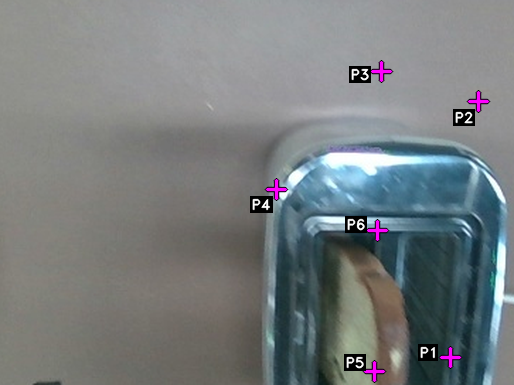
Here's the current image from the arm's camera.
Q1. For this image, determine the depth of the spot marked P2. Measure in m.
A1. 0.510 m.

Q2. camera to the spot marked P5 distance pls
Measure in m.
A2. 0.308 m.

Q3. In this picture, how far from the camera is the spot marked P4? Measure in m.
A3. 0.353 m.

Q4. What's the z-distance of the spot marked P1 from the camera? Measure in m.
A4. 0.369 m.

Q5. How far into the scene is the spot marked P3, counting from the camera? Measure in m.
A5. 0.505 m.

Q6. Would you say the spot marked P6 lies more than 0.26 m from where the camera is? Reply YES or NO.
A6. YES.

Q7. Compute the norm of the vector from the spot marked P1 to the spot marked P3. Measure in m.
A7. 0.263 m.

